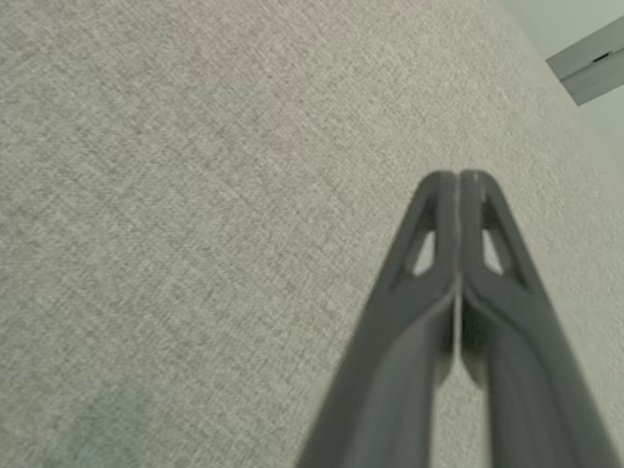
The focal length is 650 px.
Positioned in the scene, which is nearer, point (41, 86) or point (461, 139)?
point (41, 86)

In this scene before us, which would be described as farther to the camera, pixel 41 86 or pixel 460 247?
pixel 41 86

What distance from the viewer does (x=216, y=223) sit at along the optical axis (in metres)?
0.192

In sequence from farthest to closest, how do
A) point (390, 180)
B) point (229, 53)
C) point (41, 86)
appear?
point (390, 180) > point (229, 53) > point (41, 86)

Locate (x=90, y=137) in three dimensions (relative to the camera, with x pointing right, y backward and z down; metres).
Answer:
(-0.055, -0.176, -0.025)

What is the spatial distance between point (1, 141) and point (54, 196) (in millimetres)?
17

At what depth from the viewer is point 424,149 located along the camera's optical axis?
0.877ft

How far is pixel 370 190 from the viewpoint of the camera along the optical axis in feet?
0.776

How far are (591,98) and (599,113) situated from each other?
2.2 centimetres

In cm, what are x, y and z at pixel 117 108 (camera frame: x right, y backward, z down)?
(-5.1, -18.3, -3.4)

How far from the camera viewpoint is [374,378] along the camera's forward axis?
6.8 centimetres

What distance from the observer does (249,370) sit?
18.6 centimetres

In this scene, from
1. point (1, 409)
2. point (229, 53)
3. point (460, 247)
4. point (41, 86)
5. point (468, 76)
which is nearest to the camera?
point (460, 247)

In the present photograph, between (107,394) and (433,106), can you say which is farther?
(433,106)

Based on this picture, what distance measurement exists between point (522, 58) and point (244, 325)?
28.7 centimetres

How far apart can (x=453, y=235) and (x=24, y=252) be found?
0.111 metres

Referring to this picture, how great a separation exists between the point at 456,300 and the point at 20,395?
4.35 inches

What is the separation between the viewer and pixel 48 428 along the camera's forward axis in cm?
15.4

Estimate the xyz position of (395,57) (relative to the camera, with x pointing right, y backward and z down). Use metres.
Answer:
(0.037, -0.278, -0.078)

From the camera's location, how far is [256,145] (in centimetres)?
21.0

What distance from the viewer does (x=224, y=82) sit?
0.209 meters

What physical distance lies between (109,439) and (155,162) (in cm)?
7.0

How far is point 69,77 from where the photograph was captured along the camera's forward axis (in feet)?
0.580
